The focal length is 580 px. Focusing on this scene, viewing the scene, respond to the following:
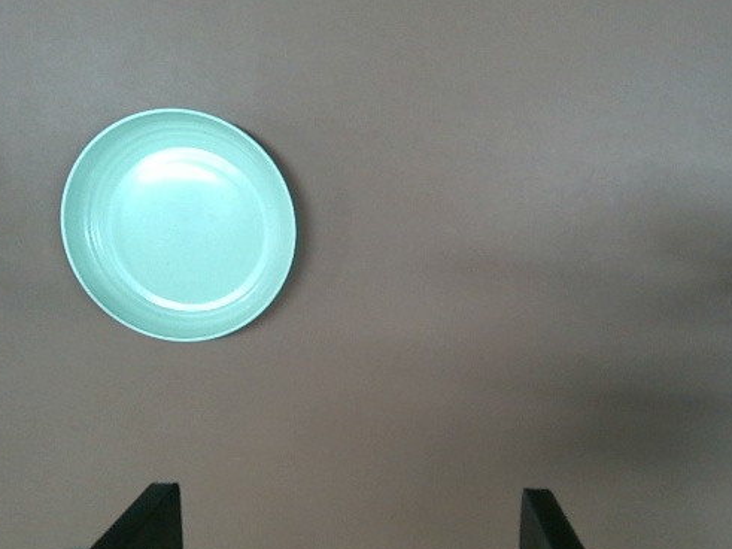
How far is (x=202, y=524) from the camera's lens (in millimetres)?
576

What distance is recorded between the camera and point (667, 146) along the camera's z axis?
0.527m

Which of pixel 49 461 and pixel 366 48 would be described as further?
pixel 49 461

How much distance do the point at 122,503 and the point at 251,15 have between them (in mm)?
474

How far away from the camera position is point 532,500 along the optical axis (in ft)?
0.452

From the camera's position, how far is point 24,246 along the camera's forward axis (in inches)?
20.79

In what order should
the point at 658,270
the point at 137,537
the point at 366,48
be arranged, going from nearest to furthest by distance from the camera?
the point at 137,537 < the point at 366,48 < the point at 658,270

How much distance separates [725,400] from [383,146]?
43.1 cm

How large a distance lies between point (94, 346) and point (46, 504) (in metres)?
0.174

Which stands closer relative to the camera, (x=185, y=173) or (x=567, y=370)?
(x=185, y=173)

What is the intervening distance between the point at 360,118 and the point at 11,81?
297mm

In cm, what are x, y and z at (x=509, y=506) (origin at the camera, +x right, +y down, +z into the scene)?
(14.8, 24.0, 58.0)

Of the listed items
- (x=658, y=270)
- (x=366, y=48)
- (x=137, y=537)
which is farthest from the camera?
(x=658, y=270)

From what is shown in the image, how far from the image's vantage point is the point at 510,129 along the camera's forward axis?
0.521m

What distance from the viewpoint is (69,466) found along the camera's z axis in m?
0.562

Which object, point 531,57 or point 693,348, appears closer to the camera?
point 531,57

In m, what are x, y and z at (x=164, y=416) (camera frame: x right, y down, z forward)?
(-0.193, 0.137, 0.556)

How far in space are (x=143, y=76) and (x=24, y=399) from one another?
1.047ft

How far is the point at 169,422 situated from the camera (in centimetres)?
55.7

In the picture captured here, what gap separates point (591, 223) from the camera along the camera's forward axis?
536mm

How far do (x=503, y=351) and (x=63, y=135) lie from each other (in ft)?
1.452

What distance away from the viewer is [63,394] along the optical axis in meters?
0.550

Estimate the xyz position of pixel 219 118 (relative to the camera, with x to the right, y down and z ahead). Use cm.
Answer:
(-12.7, -13.5, 51.4)
